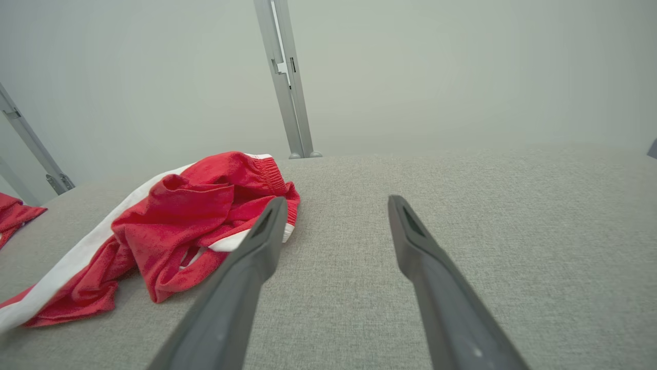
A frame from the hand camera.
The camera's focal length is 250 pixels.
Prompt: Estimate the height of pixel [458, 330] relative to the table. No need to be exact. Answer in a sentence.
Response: Measured up from the table, pixel [458, 330] is at 122 millimeters.

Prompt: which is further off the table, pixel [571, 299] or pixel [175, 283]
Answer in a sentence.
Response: Of pixel [571, 299] and pixel [175, 283], pixel [175, 283] is higher.

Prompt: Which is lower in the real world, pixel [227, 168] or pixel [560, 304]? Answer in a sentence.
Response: The one that's lower is pixel [560, 304].

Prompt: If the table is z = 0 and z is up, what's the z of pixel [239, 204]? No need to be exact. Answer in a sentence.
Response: Pixel [239, 204] is 40 millimeters above the table.

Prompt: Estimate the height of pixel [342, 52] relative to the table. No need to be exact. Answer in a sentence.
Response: Measured up from the table, pixel [342, 52] is at 113 millimeters.

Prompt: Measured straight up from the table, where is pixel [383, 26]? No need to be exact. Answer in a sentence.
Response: Pixel [383, 26] is 157 millimeters above the table.

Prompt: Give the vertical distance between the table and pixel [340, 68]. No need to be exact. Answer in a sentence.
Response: Relative to the table, the height of pixel [340, 68] is 79 millimeters.

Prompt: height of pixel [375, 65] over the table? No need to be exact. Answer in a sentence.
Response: Relative to the table, the height of pixel [375, 65] is 77 millimeters.

